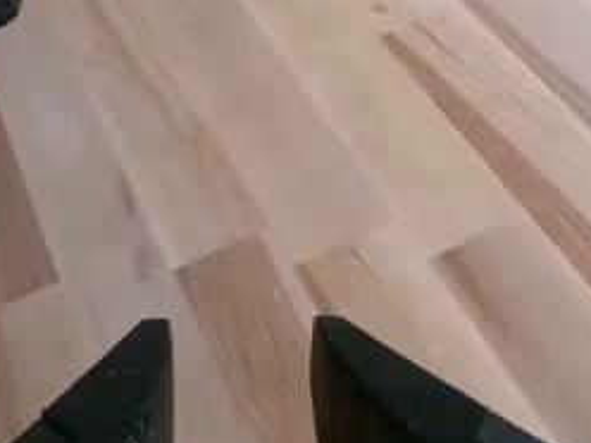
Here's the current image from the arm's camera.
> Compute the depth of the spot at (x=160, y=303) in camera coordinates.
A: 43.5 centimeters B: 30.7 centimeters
B
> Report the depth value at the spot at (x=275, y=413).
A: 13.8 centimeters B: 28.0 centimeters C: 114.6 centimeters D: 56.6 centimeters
B
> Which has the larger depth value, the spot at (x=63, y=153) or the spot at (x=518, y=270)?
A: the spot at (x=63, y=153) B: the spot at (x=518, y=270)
A
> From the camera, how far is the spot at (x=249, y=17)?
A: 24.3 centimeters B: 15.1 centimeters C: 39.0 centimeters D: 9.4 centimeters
C
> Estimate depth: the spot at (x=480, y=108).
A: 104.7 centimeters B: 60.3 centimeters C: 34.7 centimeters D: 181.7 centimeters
C
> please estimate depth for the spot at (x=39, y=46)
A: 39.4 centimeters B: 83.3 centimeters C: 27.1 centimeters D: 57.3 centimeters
A
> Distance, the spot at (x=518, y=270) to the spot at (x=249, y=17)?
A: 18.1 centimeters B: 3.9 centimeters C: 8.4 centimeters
A
